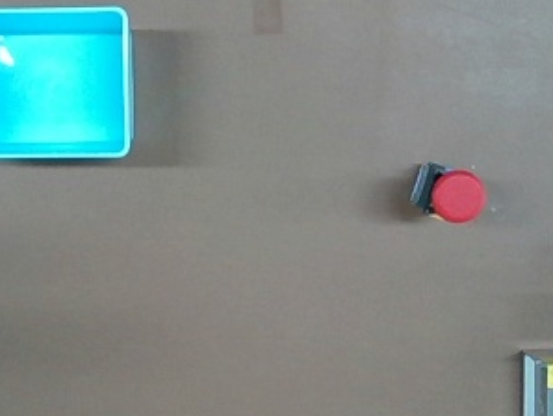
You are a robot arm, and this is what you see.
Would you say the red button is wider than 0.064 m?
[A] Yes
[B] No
[B]
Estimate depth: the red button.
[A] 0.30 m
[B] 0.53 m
[B]
